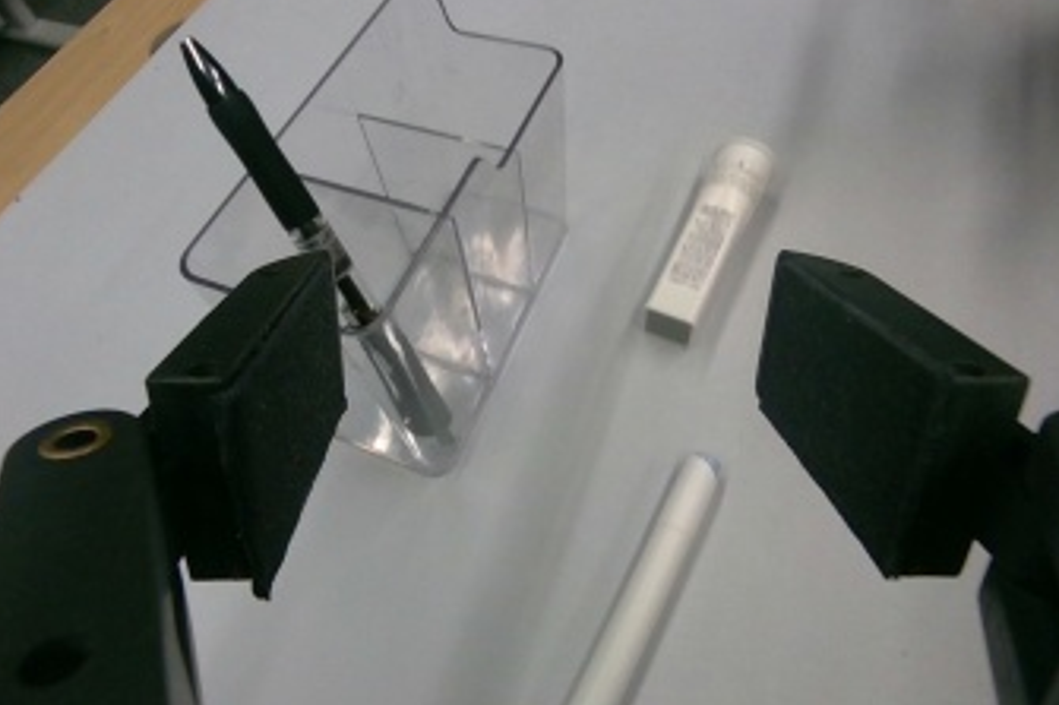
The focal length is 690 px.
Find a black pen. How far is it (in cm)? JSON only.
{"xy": [390, 352], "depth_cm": 17.3}
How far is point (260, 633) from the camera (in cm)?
23.0
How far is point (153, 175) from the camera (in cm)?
34.5
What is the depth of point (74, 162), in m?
0.355
